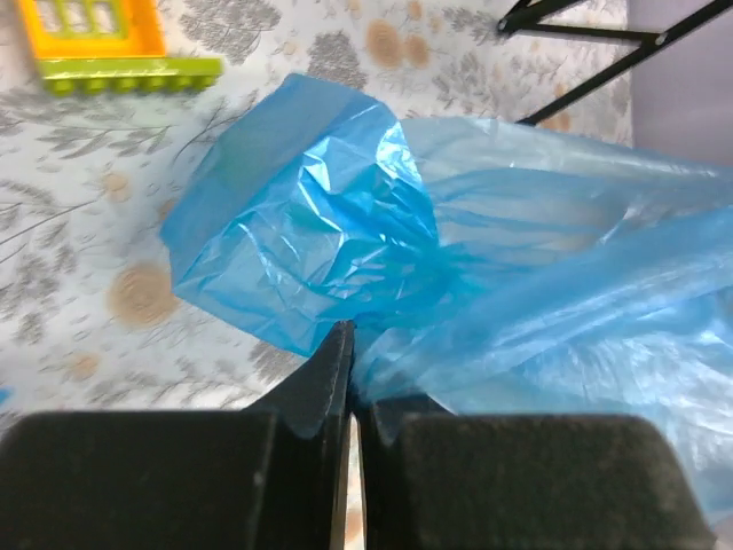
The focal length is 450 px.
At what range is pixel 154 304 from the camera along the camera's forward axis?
0.935 ft

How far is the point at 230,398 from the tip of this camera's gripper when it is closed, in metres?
0.200

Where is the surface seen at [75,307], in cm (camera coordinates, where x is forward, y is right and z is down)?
(25.9, -16.4, 1.7)

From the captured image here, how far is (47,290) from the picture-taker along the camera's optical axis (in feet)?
0.823

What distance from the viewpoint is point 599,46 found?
2.047 ft

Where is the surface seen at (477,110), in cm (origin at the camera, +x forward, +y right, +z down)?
(46.9, 12.6, -17.7)

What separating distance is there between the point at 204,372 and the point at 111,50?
0.679 feet

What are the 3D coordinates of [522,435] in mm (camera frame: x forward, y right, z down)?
(33, 12, 11)

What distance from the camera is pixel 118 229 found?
27.2 centimetres

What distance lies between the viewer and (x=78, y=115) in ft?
0.846

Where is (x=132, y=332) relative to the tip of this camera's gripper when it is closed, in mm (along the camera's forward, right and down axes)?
(128, -139, 15)

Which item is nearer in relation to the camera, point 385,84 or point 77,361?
point 77,361

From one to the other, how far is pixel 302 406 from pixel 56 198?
24.6 cm

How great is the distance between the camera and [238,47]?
314 millimetres

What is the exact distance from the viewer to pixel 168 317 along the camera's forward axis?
0.953 ft

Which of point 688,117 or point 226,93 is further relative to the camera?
point 688,117

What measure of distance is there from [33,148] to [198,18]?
0.444ft

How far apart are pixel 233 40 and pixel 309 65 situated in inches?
2.42

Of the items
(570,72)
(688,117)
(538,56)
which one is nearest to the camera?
(538,56)

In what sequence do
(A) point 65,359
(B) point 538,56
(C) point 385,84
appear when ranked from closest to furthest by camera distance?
(A) point 65,359 < (C) point 385,84 < (B) point 538,56

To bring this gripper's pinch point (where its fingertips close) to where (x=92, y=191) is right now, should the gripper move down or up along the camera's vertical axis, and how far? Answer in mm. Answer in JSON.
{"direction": "up", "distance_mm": 69}

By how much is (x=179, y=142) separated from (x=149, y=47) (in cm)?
5.6

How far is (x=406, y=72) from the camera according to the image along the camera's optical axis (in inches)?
16.06

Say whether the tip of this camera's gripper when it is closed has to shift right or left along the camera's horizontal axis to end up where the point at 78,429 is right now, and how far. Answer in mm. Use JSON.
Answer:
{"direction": "left", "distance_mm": 19}

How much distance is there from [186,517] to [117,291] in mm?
278

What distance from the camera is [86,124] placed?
0.260 m

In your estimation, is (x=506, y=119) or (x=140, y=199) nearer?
(x=140, y=199)
